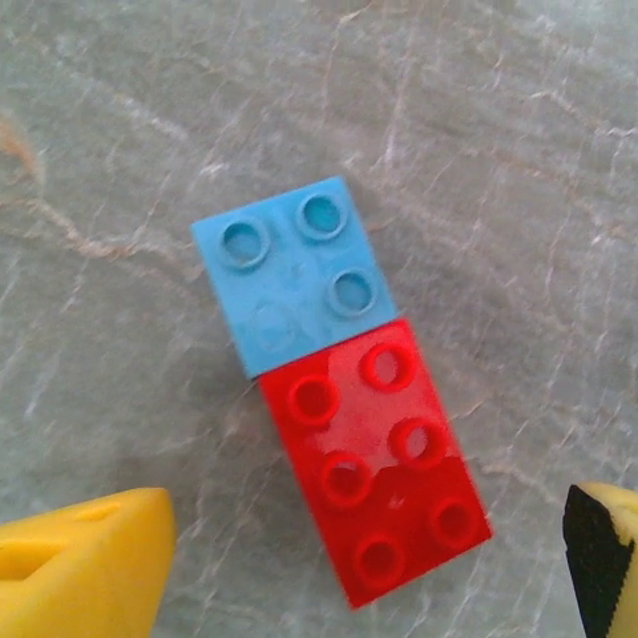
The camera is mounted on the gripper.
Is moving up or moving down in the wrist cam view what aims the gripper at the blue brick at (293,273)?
Up.
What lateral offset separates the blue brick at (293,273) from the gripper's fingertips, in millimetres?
Left: 14 mm.
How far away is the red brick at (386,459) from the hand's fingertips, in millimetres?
11 mm.
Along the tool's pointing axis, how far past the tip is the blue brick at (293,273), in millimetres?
26 mm.
